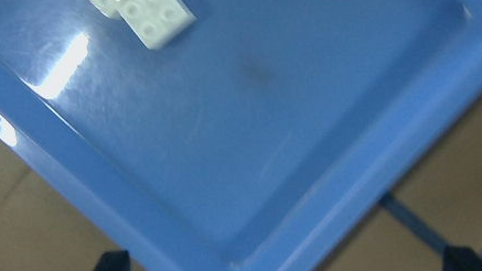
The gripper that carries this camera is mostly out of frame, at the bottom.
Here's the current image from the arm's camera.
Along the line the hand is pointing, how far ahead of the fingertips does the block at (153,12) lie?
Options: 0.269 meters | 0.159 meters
0.159 meters
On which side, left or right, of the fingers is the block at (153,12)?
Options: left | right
left
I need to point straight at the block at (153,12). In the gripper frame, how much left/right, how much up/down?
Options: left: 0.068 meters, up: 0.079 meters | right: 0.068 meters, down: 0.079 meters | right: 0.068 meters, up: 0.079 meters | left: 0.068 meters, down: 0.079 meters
left: 0.068 meters, up: 0.079 meters
